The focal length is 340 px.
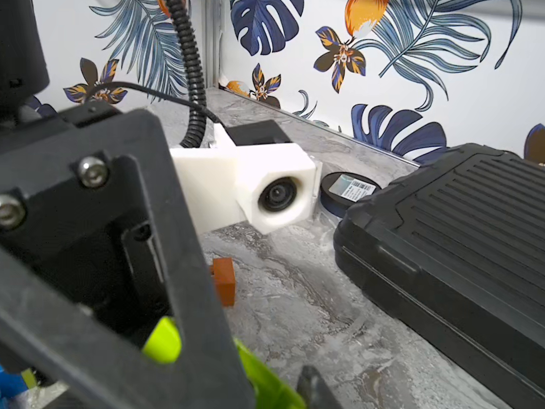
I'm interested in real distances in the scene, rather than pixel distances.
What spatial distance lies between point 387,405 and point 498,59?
0.48m

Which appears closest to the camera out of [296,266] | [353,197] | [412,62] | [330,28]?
[296,266]

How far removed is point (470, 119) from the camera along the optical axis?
586mm

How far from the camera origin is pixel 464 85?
57.0 cm

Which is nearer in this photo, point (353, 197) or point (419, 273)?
point (419, 273)

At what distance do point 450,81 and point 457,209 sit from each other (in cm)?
29.2

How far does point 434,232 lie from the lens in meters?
0.34

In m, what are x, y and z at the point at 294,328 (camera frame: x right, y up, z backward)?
(0.017, -0.107, -0.325)

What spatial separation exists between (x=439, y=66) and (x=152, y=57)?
0.56 meters

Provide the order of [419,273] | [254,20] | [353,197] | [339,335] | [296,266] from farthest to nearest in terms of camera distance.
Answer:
[254,20]
[353,197]
[296,266]
[339,335]
[419,273]

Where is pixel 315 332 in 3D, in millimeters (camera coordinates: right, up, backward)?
(37, -109, -326)

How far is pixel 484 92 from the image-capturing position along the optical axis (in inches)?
22.04

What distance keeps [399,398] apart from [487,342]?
0.08 meters

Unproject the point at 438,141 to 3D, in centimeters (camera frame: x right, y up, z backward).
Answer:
(27.6, 10.2, -62.7)

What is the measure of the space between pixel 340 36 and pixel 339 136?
17.0 centimetres

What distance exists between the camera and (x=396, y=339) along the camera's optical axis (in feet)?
1.10

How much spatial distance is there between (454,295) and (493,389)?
0.07m

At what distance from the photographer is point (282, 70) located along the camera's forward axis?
73.9 cm

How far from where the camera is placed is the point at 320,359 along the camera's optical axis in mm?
305

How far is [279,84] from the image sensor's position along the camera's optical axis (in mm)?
755

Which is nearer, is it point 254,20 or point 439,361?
point 439,361

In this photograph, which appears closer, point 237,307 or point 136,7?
point 237,307

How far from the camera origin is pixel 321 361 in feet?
1.00
